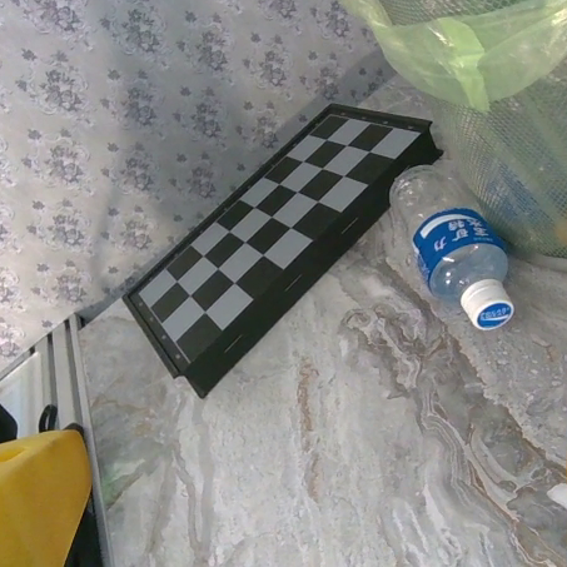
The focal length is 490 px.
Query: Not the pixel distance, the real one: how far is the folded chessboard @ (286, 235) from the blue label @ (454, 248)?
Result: Close to 19.5 centimeters.
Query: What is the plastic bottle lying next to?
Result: The bottle is lying between the folded chessboard and the mesh bin with a green liner.
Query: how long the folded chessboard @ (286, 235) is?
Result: Best guess, 35.2 centimeters.
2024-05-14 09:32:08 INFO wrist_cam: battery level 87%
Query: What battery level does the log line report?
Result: The log line reports a battery level of 87%.
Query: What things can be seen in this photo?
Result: A checkered board, a plastic bottle, a mesh bin with a green bag, a yellow object, patterned wallpaper and a marbled surface.
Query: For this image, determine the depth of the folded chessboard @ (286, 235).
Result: It's about 49.2 centimeters away.
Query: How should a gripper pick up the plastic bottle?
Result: Grip it gently around the body, since thin plastic can crush easily and the bottle may roll.
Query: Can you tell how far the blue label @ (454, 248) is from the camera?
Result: About 35.0 centimeters.
